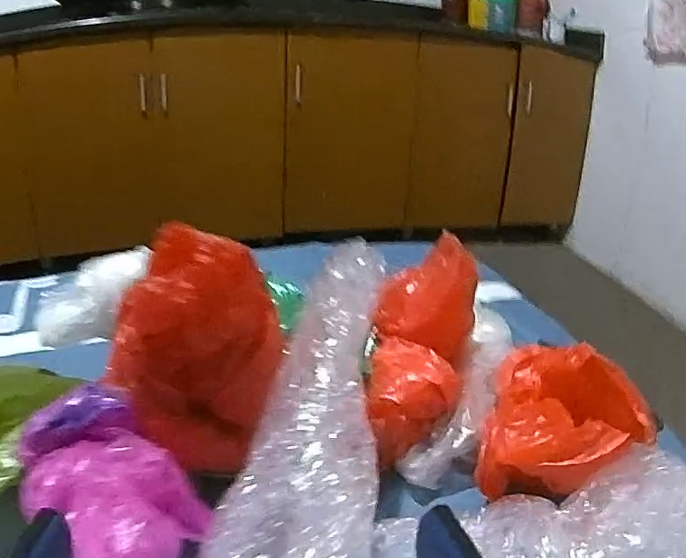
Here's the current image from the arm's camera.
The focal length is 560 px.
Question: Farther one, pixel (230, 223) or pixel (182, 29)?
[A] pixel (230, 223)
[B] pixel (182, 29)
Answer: [A] pixel (230, 223)

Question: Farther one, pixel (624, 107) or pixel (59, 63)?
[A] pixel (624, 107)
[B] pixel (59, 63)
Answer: [A] pixel (624, 107)

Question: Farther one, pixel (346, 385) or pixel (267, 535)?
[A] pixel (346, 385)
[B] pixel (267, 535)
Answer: [A] pixel (346, 385)

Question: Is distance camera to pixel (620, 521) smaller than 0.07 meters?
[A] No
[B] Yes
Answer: [A] No

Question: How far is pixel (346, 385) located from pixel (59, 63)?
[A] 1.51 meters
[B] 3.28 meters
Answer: [A] 1.51 meters

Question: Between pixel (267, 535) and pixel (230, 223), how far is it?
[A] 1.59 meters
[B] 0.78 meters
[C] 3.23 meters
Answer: [A] 1.59 meters

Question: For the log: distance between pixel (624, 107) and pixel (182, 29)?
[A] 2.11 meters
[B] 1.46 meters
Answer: [B] 1.46 meters

